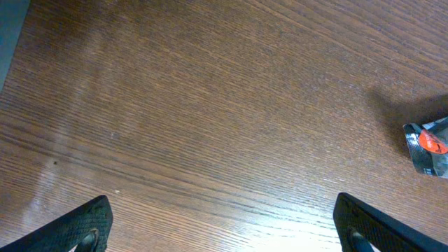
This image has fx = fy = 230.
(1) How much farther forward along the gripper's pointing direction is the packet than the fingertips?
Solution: Along where the gripper points, the separation between its tips and the packet is 91 millimetres.
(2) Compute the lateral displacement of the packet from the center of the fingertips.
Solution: Relative to the jaws, the side-to-side position of the packet is 166 millimetres to the right.
